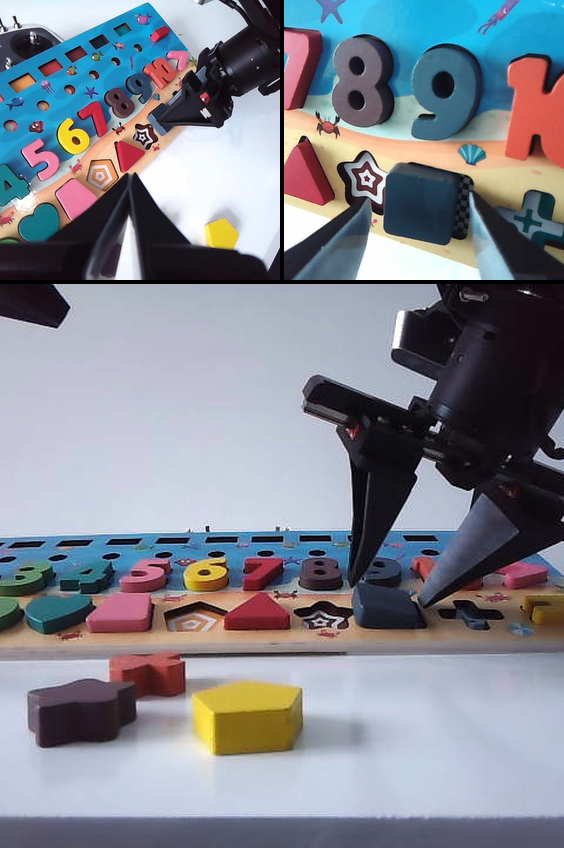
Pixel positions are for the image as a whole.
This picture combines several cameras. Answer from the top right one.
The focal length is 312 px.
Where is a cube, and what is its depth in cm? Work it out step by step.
Pixel: (422, 201)
Opposite edges: (413, 238), (426, 166)
Span in pixels = sqrt((426 - 413)^2 + (238 - 166)^2) = 73 px
Actual span: about 3.4 cm
Depth = focal length * actual span / span in pixels = 312 * 3.4 / 73 = 14.5 cm
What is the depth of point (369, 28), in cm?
13.9
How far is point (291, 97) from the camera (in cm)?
15.6
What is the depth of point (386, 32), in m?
0.137
